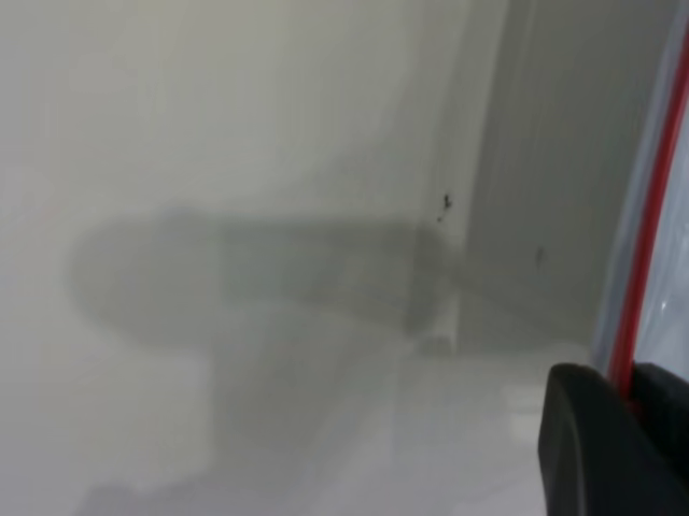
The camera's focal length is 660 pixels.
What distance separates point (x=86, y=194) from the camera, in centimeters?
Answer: 16.4 cm
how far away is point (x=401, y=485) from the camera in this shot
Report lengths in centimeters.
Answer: 17.6 cm
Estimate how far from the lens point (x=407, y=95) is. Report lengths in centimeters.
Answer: 17.3 cm
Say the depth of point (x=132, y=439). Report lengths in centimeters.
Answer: 16.5 cm
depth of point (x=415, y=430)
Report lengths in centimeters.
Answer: 17.7 cm
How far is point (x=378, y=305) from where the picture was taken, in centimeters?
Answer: 17.5 cm
